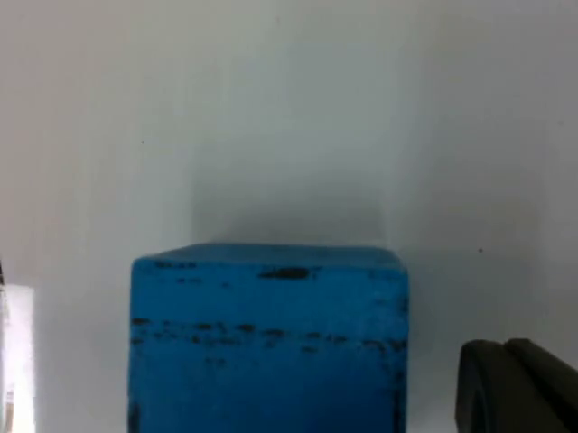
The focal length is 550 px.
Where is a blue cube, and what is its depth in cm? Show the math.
Position in the image: (257, 338)
Endpoints: (130, 338), (406, 338)
Apparent span = 406 - 130 = 276 px
Real span: about 5.0 cm
Depth = focal length * real span / apparent span = 550 * 5.0 / 276 = 10.0 cm
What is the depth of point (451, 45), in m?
0.14
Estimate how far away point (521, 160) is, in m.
0.14
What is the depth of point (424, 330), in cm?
14.5
